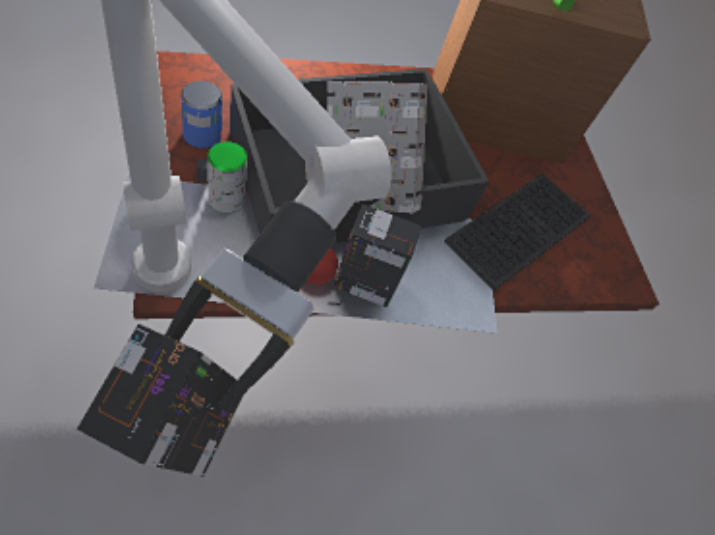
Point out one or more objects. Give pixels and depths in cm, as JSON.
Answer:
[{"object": "can", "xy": [227, 176], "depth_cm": 99.9}, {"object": "box", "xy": [161, 404], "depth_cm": 51.4}]

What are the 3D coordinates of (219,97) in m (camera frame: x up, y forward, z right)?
(0.310, 1.086, -0.252)

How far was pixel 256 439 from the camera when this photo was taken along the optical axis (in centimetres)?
174.2

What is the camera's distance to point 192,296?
2.041 feet

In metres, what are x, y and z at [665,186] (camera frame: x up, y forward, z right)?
(0.349, 2.646, 1.313)

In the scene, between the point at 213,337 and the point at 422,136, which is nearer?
the point at 422,136

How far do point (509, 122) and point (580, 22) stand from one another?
0.248 m

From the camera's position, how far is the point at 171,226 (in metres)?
0.878

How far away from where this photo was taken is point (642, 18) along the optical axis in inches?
43.14

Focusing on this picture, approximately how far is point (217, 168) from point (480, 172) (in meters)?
0.463

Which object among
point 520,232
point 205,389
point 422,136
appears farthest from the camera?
point 520,232

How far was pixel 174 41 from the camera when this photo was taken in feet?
8.345

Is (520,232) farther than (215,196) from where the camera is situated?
Yes

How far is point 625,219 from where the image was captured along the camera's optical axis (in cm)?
249.4

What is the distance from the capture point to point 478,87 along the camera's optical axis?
46.83 inches

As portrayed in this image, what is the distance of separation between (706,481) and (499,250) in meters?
1.338

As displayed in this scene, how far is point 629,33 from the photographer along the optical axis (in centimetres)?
106.1

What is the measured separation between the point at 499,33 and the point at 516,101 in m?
0.161
